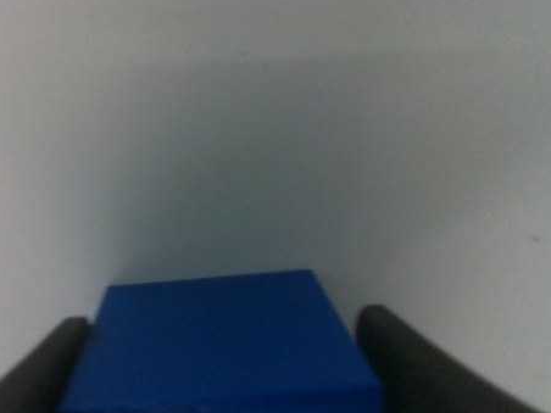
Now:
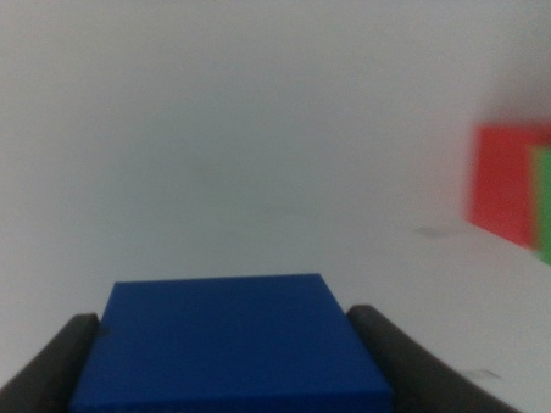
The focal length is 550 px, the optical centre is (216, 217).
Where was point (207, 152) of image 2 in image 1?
out of view
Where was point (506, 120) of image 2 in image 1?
out of view
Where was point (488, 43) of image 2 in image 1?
out of view
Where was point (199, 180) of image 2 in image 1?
out of view
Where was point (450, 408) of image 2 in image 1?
on the gripper
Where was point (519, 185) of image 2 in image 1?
out of view
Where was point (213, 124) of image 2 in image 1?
out of view
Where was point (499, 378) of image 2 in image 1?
out of view
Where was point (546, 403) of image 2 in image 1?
out of view
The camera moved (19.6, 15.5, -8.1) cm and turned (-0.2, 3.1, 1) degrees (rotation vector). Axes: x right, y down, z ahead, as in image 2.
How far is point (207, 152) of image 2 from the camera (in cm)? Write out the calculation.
Same point in image 1: out of view, so can't triangulate
Estimated depth ≈ 25.9 cm
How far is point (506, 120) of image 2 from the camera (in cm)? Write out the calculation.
Same point in image 1: out of view, so can't triangulate
Estimated depth ≈ 26.8 cm
